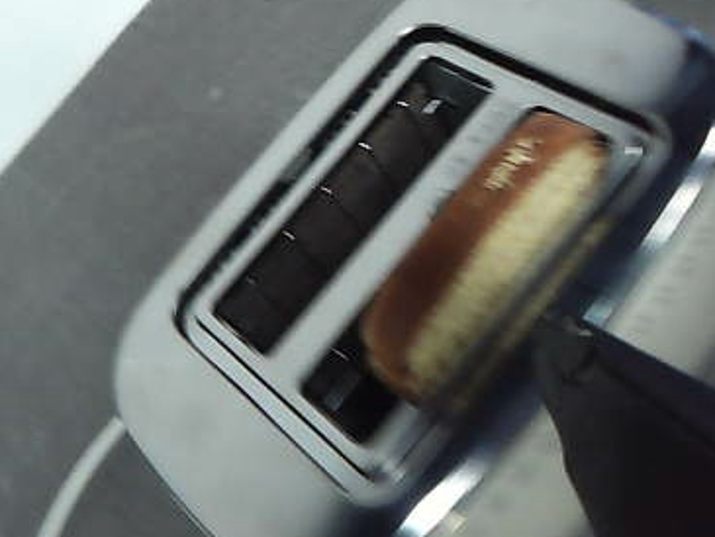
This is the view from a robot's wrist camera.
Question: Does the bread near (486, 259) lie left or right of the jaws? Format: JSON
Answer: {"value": "right"}

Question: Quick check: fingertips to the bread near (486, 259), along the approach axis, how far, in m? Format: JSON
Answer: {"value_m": 0.134}

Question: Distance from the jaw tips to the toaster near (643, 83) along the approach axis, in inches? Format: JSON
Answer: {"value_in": 7.9}

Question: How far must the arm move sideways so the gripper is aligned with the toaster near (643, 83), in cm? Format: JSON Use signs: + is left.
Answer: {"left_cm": -13.9}

